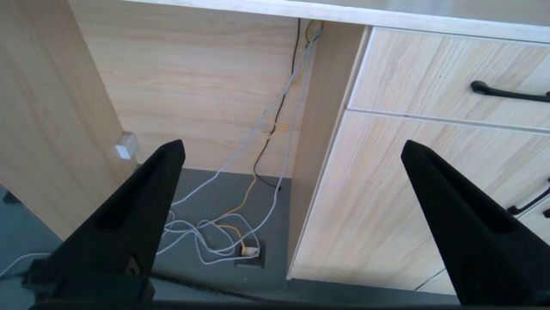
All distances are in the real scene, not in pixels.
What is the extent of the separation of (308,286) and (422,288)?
0.378 meters

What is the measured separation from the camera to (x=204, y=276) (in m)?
1.073

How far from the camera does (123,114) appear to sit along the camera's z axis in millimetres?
1155

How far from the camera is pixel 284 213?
48.91 inches

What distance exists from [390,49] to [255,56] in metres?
0.646

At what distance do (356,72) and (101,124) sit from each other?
1.016 metres

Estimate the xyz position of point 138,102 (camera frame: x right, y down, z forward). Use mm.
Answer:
(-534, -228, 1104)

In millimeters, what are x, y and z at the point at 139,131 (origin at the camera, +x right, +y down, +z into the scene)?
(-586, -130, 1220)

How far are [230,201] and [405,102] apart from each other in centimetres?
98.5

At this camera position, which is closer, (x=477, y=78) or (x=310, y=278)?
(x=477, y=78)

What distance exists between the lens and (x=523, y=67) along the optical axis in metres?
0.345

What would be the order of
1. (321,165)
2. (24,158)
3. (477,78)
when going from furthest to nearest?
(24,158) > (321,165) > (477,78)

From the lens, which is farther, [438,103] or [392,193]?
[392,193]

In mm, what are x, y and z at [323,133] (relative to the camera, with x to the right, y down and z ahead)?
(92, -55, 574)

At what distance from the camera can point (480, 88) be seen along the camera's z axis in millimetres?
360

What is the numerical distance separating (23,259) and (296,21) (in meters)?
1.309

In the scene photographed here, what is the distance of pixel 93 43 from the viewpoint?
3.070ft

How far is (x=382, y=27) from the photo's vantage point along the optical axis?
325 mm

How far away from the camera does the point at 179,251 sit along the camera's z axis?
1.127 metres

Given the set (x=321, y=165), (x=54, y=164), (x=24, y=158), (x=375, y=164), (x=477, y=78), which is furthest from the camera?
(x=54, y=164)

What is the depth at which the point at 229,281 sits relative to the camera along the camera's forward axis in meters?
1.068

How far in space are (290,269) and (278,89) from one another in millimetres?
605

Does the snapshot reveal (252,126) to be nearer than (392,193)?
No
